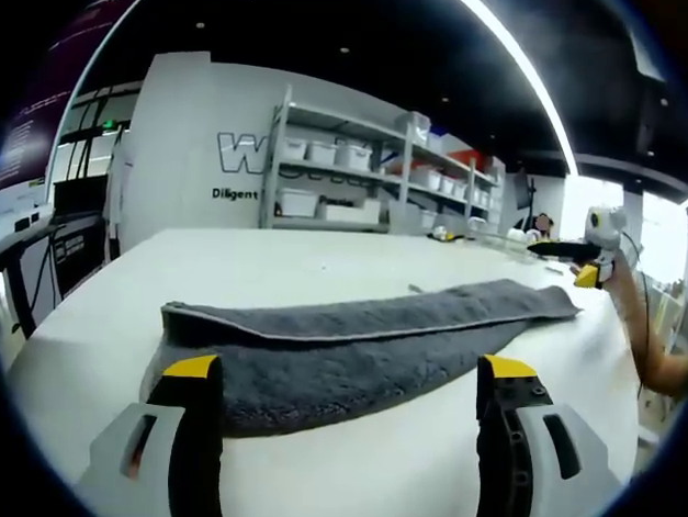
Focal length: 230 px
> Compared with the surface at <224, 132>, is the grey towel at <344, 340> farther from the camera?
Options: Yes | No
No
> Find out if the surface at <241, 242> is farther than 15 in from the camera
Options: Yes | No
Yes
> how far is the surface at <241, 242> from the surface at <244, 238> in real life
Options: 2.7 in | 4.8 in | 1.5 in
2.7 in
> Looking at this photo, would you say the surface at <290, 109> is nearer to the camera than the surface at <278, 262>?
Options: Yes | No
No
